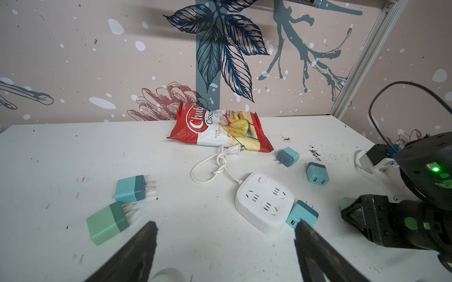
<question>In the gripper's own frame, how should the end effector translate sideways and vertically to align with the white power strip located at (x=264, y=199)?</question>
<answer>right: 3.1 in / down: 5.7 in</answer>
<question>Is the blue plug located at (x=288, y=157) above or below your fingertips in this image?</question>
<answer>above</answer>
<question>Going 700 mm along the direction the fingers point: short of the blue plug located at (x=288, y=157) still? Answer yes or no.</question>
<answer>no</answer>
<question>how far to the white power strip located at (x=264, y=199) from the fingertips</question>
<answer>9.0 in</answer>
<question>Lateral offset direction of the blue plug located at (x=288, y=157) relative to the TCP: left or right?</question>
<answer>right</answer>
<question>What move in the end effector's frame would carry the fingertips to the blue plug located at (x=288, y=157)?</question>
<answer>right: 6.7 in / down: 5.6 in / forward: 11.3 in</answer>
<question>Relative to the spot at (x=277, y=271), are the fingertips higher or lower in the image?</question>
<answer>higher</answer>
